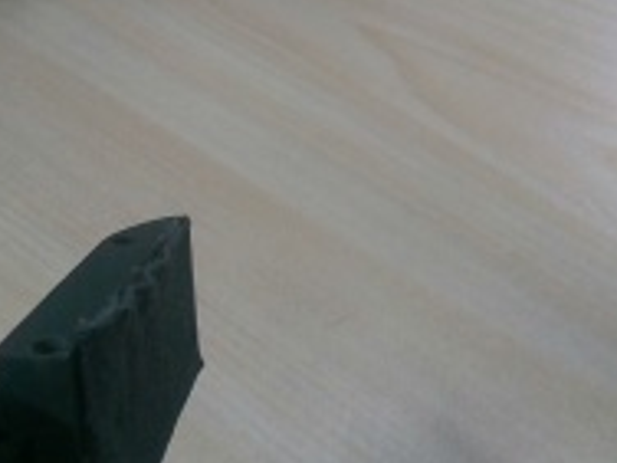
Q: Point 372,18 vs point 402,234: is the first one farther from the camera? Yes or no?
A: yes
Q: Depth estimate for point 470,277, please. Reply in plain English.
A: The z-distance from the camera to point 470,277 is 6.6 inches.
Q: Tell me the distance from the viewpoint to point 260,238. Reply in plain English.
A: Along the camera's viewing axis, point 260,238 is 7.0 inches out.
